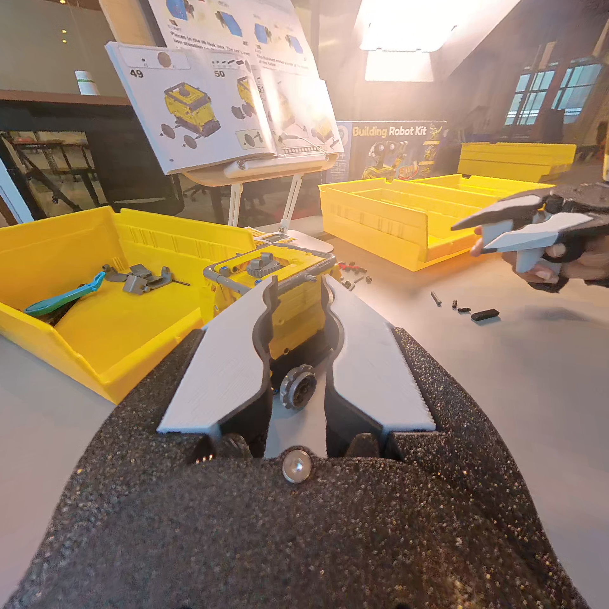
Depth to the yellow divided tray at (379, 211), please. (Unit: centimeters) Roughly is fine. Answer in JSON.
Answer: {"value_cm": 45}
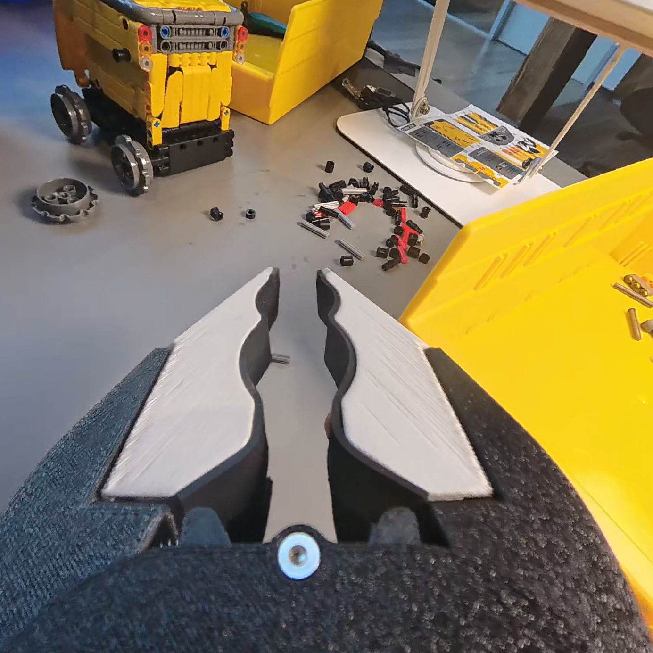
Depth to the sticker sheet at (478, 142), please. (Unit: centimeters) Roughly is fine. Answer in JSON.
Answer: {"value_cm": 42}
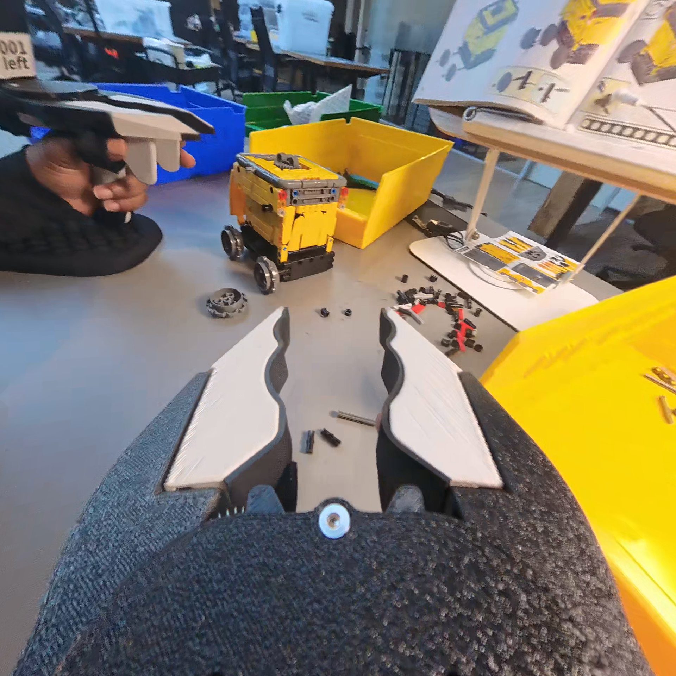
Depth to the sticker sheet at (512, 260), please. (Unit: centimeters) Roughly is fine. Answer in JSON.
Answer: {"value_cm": 41}
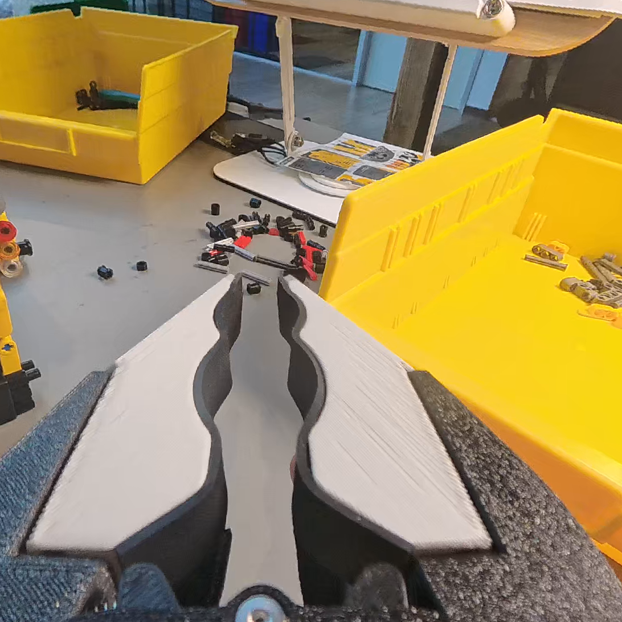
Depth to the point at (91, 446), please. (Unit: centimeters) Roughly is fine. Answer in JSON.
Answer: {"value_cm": 7}
